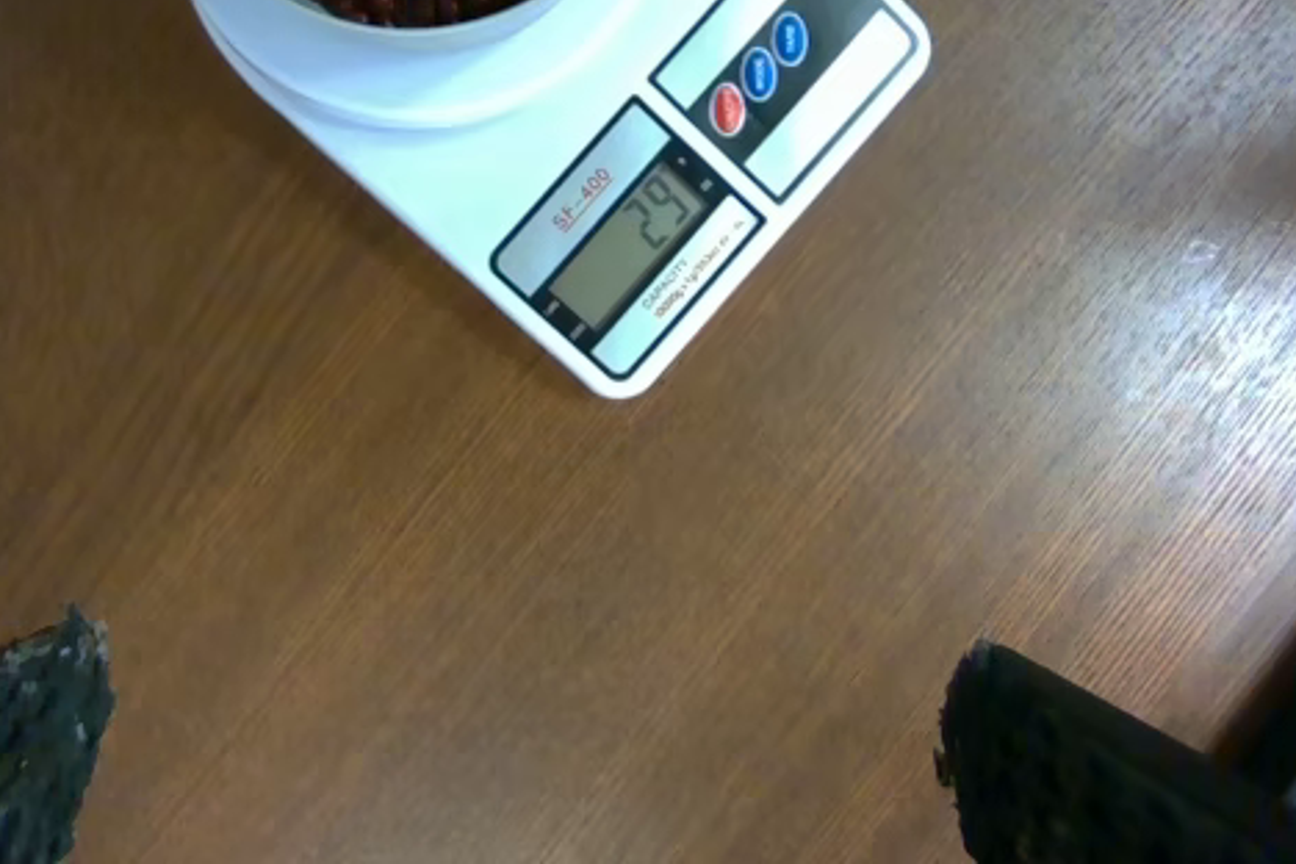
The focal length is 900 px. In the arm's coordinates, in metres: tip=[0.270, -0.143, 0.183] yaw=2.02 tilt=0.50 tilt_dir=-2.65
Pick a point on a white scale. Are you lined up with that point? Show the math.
White scale: pixel (599, 153)
Where the gripper would land: (551, 498)
Offset right in the picture: about 0.014 m
Offset up in the picture: about 0.104 m
Picture right, in the arm's axes = (cos(yaw), sin(yaw)) = (cos(2.02), sin(2.02)) = (-0.434, 0.901)
Picture up, in the arm's axes = (-sin(yaw), cos(yaw)) = (-0.901, -0.434)
Move = offset right * picture right + offset up * picture up = 0.014 * (-0.434, 0.901) + 0.104 * (-0.901, -0.434) = (-0.100, -0.033) m
Target = tip + move = (0.270, -0.143) + (-0.100, -0.033) = (0.170, -0.176) m
Length of the move = sqrt((-0.100)^2 + (-0.033)^2) = 0.105 m
Lined up (within 0.02 m)? 0.105 >= 0.02, so no
